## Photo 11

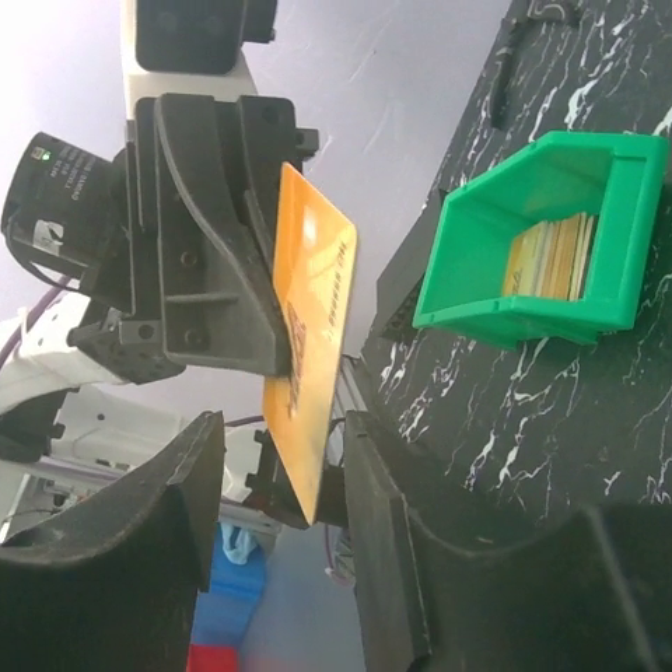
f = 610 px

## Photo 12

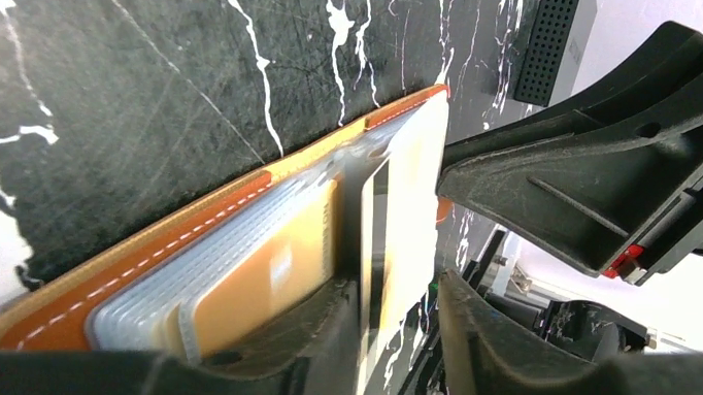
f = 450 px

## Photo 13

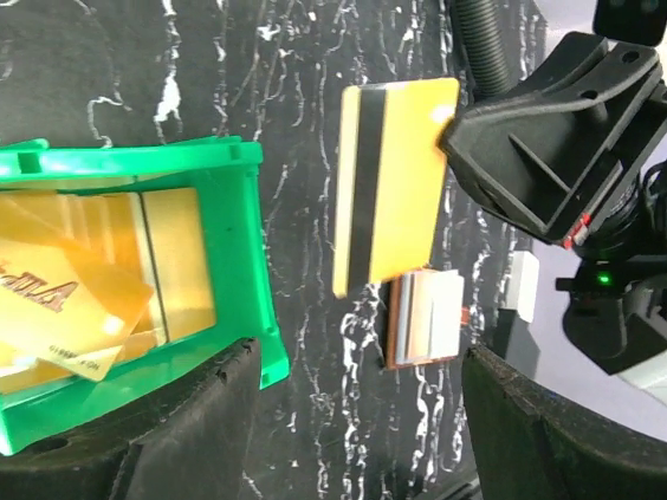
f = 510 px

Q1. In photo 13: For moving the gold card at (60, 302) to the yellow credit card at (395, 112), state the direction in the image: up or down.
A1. up

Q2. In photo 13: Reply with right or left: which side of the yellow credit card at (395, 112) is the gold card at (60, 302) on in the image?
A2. left

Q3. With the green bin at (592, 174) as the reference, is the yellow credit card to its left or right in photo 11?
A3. left

